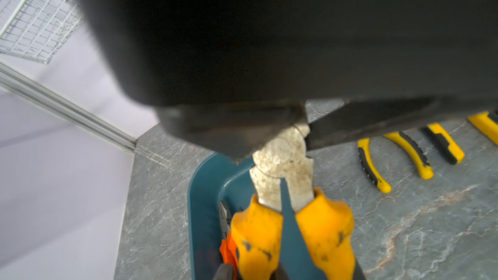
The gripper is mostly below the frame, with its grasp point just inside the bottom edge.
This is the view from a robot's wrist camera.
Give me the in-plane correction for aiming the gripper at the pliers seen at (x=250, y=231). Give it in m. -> Right: 0.002m and up: 0.029m.
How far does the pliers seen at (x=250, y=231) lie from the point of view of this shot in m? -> 0.079m.
